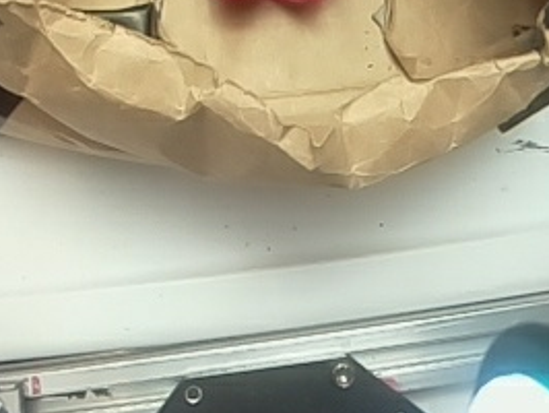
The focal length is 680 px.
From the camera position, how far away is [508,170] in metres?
0.32

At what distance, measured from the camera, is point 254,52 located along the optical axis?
302 millimetres

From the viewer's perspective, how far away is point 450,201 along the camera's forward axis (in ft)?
1.04

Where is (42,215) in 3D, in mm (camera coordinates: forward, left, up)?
(303, 105, -5)

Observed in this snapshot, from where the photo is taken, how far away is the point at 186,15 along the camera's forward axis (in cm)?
29.9

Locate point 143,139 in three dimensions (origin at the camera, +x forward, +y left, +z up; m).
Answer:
(0.218, 0.042, 0.021)

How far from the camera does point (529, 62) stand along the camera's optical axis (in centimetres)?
21.7

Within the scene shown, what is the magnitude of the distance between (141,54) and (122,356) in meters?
0.16

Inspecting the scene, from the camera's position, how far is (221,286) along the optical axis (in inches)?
12.18

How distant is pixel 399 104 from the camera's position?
21.6 cm

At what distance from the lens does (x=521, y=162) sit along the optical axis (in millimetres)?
320

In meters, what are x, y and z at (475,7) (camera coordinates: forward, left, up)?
(0.304, -0.090, 0.088)

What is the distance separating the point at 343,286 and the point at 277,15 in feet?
0.41

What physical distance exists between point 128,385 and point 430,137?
0.18 metres

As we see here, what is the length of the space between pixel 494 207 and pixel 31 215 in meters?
0.21

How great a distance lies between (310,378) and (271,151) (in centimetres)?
13.5

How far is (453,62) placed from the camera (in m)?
0.30

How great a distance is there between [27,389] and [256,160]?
6.61 inches
